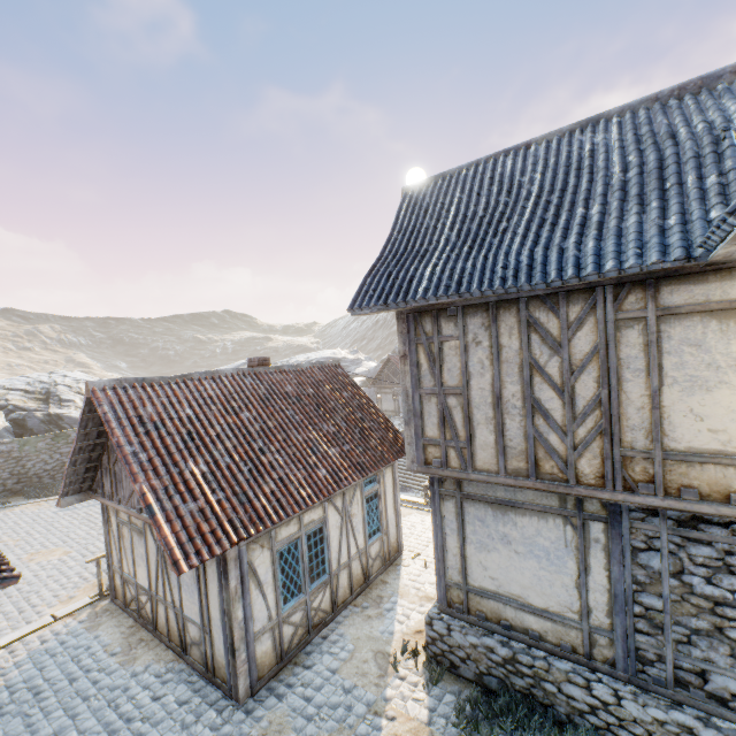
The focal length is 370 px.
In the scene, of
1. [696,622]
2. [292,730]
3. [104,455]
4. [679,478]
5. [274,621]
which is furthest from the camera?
[104,455]

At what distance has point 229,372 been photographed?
996cm

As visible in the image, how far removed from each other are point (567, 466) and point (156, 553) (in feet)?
28.1

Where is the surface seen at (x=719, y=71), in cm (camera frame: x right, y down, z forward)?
(525, -443, 550)

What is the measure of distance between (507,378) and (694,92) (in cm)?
526

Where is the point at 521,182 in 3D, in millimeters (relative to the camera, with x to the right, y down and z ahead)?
(2764, -3344, 6625)

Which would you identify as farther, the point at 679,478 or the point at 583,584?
the point at 583,584

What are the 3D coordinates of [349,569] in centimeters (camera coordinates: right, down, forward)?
(-48, 509, 928)

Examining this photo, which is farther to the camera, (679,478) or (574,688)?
(574,688)

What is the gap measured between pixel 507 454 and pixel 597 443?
48.9 inches

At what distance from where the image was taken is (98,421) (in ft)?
26.9

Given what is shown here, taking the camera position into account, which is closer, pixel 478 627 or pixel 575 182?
pixel 575 182

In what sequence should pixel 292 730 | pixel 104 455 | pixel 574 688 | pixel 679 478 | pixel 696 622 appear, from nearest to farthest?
pixel 679 478 < pixel 696 622 < pixel 574 688 < pixel 292 730 < pixel 104 455

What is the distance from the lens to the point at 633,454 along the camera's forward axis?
480 cm

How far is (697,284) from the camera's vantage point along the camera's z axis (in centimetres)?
434

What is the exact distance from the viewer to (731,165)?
4.58 metres

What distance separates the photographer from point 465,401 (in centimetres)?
606

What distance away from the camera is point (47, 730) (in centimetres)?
650

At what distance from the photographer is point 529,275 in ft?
16.4

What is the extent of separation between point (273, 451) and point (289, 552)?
221 cm

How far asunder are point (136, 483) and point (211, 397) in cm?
283

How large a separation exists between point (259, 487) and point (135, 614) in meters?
5.26

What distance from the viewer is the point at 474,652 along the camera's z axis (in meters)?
6.75
